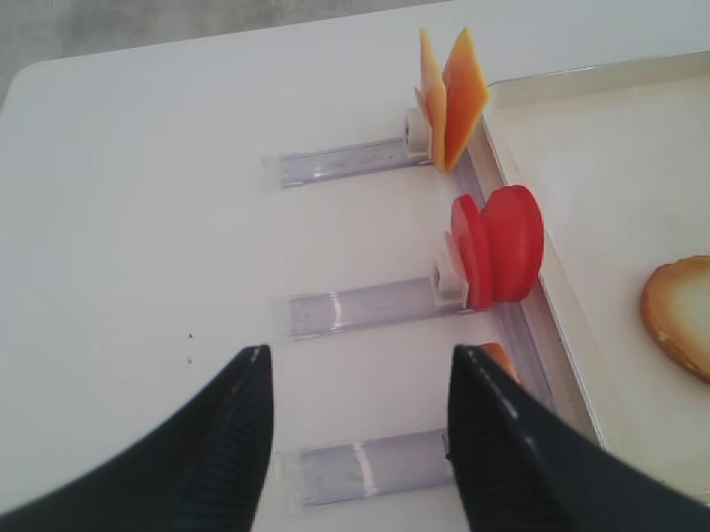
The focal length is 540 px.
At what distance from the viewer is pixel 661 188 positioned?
0.446 m

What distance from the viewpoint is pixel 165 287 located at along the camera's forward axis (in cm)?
43.3

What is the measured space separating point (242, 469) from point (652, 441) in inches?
13.16

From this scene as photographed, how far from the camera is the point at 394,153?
0.493 meters

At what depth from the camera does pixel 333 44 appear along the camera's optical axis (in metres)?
0.585

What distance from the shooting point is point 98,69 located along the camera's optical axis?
1.941ft

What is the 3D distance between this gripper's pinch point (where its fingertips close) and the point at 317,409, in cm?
26.5

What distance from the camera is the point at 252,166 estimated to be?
49.7 centimetres

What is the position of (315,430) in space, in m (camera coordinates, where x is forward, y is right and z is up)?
(0.362, -0.027, -0.125)

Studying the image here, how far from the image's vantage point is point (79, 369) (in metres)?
0.399

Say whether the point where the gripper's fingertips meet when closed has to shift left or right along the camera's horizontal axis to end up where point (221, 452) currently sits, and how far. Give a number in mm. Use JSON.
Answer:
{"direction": "left", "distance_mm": 21}

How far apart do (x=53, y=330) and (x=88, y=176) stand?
0.155 m

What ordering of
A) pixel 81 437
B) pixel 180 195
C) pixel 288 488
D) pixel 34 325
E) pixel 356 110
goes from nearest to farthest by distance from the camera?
pixel 288 488
pixel 81 437
pixel 34 325
pixel 180 195
pixel 356 110

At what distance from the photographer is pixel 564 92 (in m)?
0.508

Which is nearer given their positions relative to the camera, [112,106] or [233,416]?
[233,416]

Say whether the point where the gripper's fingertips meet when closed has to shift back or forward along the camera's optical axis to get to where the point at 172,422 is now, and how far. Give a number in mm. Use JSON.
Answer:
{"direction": "back", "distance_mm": 37}

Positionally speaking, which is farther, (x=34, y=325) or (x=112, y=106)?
(x=112, y=106)

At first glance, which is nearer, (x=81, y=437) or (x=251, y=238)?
(x=81, y=437)

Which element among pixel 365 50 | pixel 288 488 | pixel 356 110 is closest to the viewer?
pixel 288 488

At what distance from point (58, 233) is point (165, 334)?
0.149 m

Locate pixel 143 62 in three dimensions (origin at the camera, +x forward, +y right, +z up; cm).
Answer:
(59.2, -23.0, 19.4)

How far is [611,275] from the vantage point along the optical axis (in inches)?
16.10

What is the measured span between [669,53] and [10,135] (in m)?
0.650

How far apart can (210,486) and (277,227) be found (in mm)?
388

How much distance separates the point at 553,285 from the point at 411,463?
16.2cm

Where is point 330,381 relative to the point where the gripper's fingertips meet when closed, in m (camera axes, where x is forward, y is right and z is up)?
(0.259, -0.020, -0.070)

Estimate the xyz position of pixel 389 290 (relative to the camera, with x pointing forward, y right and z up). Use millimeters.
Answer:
(416, 26, -37)
